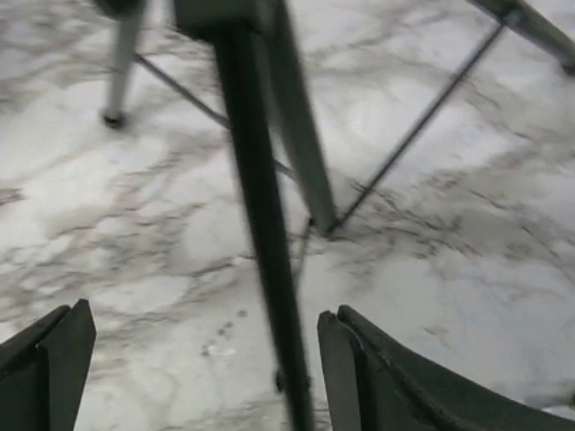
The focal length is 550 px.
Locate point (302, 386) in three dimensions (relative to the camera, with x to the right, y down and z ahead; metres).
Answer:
(0.006, 0.067, 0.215)

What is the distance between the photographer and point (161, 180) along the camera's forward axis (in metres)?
0.414

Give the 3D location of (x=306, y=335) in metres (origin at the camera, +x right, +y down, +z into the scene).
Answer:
(0.012, 0.079, 0.360)

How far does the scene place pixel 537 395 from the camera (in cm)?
32.9

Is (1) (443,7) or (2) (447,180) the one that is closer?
(2) (447,180)

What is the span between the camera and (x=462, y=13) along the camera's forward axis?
0.418m

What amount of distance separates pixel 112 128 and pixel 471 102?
10.59 inches

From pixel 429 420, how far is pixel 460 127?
0.341 metres

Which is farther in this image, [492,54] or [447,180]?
[492,54]

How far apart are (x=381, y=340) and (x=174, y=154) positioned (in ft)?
1.089

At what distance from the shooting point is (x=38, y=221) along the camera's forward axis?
42.0 cm

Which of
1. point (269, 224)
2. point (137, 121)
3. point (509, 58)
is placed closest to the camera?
point (269, 224)

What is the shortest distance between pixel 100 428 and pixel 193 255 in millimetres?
136

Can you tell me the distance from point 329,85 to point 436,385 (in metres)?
0.349

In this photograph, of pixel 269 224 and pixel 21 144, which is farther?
pixel 21 144

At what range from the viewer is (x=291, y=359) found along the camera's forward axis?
0.667 ft

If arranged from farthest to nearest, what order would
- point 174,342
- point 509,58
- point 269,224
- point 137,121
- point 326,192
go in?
point 137,121 > point 509,58 > point 174,342 > point 326,192 > point 269,224

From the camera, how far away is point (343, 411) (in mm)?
128

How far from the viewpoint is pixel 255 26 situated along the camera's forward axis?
0.130 m

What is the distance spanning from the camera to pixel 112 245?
1.324 ft

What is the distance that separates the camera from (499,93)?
394 millimetres

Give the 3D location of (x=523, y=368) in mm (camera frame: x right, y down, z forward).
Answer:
(138, 90, 335)

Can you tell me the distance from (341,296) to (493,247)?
3.92 inches
